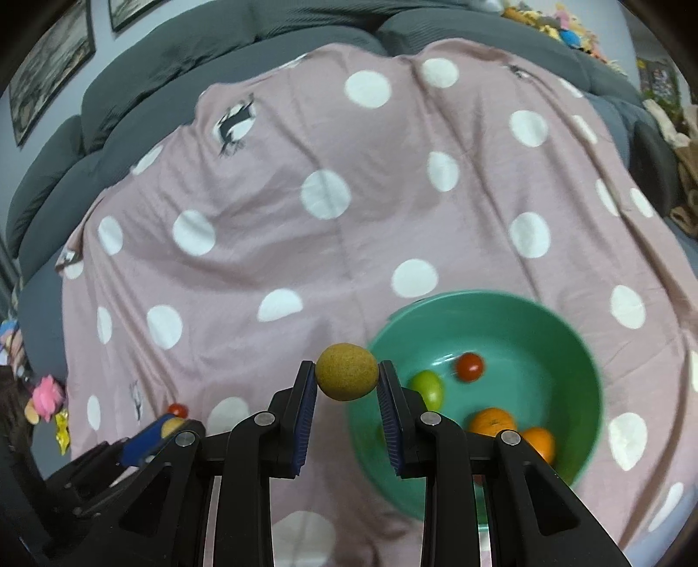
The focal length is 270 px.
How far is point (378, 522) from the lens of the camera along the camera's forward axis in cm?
14.4

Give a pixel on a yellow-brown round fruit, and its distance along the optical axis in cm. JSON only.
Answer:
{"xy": [347, 371], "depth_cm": 10.9}

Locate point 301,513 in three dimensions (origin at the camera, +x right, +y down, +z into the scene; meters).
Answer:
(-0.042, 0.192, 0.183)

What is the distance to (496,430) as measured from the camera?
0.171 meters

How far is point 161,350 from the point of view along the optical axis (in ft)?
1.130

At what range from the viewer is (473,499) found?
44 millimetres

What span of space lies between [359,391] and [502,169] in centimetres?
40.2

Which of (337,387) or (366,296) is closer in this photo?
(337,387)

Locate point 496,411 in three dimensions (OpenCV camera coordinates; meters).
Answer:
(0.124, 0.094, 0.186)

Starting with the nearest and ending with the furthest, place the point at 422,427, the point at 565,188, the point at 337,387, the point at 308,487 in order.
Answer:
1. the point at 422,427
2. the point at 337,387
3. the point at 308,487
4. the point at 565,188

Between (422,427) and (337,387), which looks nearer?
(422,427)

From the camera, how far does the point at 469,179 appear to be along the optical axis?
0.370 m

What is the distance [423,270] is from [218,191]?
317 mm

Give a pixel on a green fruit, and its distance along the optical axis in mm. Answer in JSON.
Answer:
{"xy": [430, 386], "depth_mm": 227}

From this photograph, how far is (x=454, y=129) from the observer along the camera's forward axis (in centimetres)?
35.1

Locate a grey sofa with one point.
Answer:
[218, 52]

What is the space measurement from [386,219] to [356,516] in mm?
374

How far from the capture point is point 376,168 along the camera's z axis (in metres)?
0.348

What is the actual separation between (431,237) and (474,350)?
7.97 inches

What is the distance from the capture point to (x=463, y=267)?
0.371m
